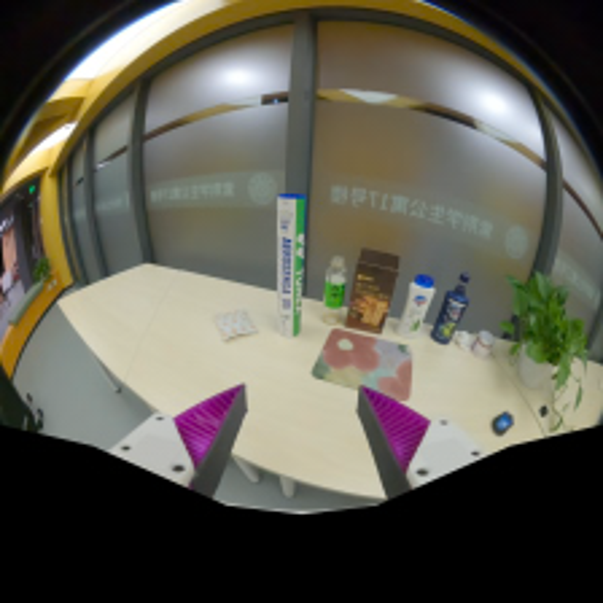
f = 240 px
Compared with the tall green-and-white box at [289, 243], is the dark bottle at [450, 310] on the right or the left in the picture?

right

Is the brown box at [372, 289] under 200 millimeters across? Return a boolean.

true

Taking the tall green-and-white box at [289, 243] as the fixed target, in which direction, right or left, must the white-and-blue bottle at [418, 302] travel within the frame?

left

How should the white-and-blue bottle at [418, 302] be displaced, using the camera's left/right, up/down and forward/back directions, so that it sits where the green bottle at [335, 284] is? Measure in millimeters.

240 left; 53 up; 43 forward

Measured from the camera's view, what's the offset of the brown box at [372, 289] from the green bottle at [335, 284] in left/right, up/down and forward/back? Measure in millimeters.

102 right; 16 down; 30 back

